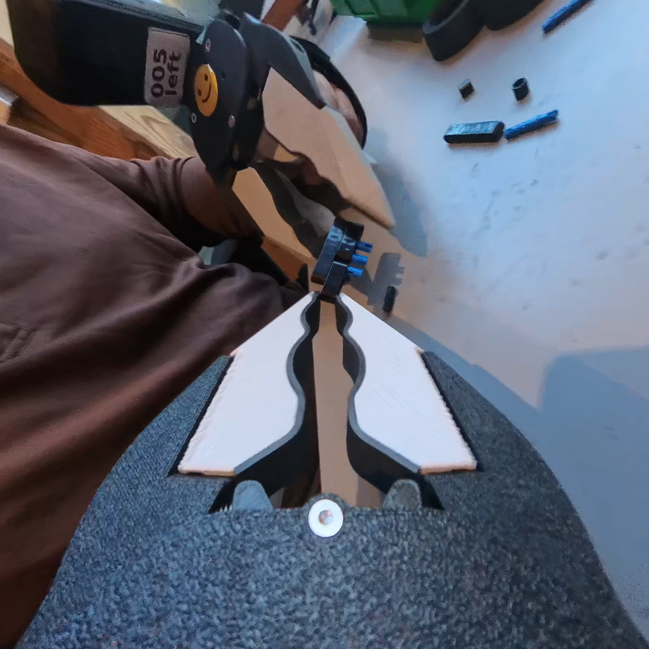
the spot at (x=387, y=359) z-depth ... 3.7 inches
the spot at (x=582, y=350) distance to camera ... 4.4 inches
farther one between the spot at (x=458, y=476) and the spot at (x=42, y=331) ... The spot at (x=42, y=331)
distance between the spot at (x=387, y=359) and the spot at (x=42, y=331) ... 9.9 inches
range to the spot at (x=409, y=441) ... 2.7 inches
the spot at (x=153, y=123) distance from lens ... 29.6 inches
